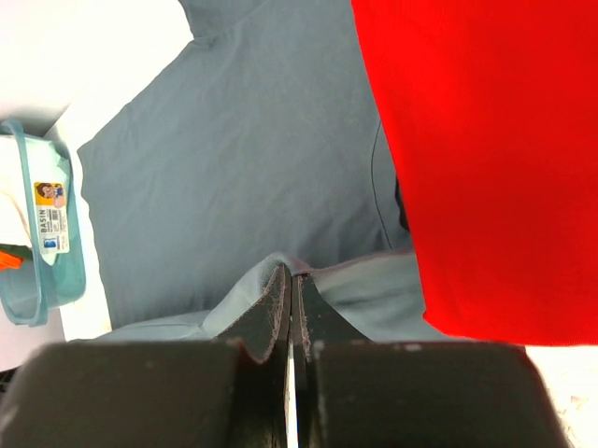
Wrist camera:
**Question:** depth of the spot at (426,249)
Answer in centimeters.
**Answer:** 16.5 cm

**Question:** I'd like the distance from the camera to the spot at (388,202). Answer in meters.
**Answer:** 0.302 m

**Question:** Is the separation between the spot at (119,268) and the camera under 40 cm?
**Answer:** no

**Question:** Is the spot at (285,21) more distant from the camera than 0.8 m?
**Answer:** no

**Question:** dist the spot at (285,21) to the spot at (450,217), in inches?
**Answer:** 11.2 in

